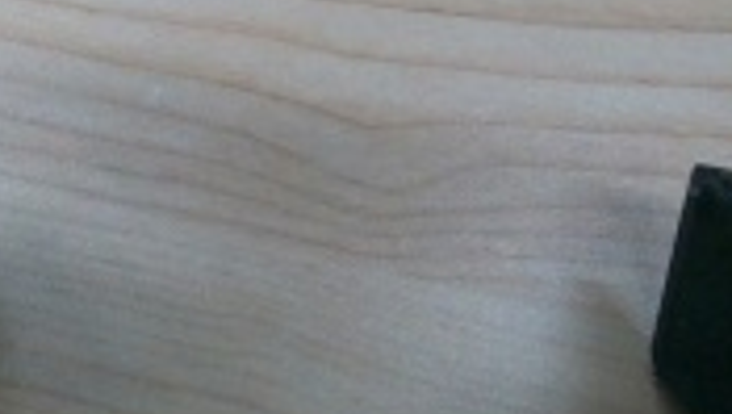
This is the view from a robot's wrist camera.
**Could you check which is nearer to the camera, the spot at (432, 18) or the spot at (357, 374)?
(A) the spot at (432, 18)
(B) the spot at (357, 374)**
B

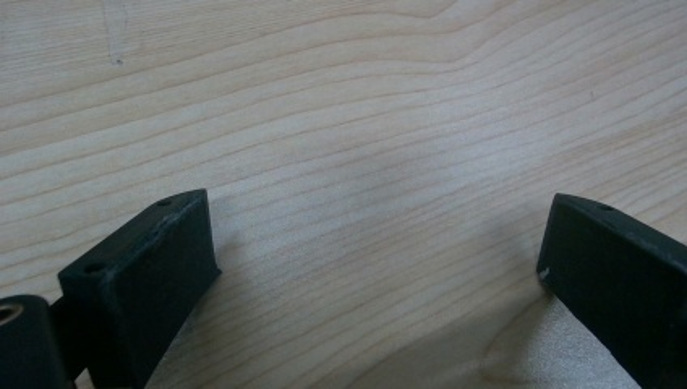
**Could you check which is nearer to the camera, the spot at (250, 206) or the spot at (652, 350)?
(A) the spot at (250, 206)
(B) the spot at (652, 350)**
B

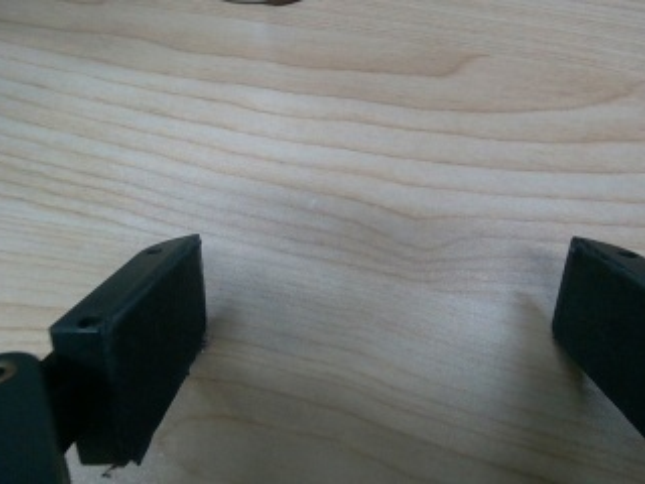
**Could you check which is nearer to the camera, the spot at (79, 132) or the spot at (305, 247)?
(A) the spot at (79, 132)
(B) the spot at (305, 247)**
B

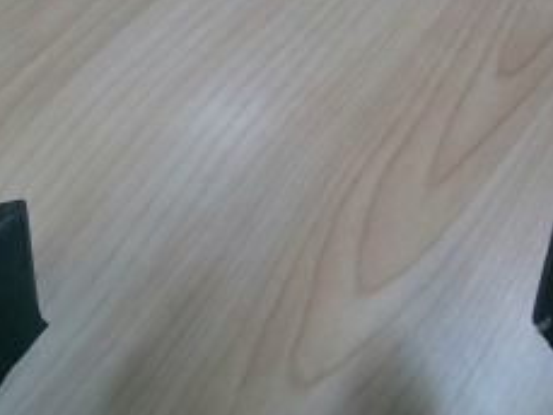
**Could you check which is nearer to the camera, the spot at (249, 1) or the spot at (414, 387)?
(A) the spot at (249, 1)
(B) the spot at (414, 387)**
B

